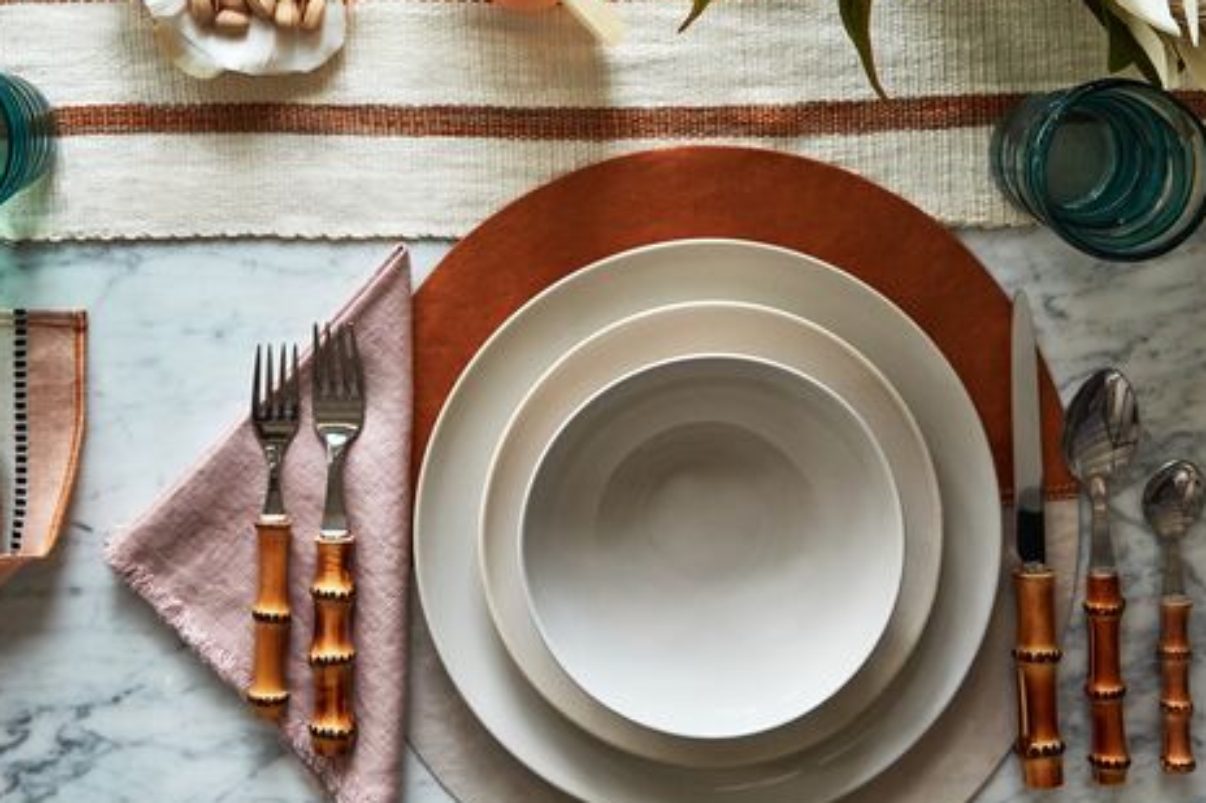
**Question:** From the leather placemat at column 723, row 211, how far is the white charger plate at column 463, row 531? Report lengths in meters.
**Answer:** about 0.199 meters

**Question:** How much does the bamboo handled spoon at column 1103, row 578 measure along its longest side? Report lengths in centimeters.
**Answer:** about 19.8 centimeters

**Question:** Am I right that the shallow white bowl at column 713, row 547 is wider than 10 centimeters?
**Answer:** yes

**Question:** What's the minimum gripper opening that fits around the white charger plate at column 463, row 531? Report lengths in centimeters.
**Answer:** about 28.1 centimeters

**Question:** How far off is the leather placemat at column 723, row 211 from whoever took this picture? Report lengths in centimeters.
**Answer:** about 120.3 centimeters

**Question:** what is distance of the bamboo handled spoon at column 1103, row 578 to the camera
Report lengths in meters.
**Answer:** about 1.182 meters

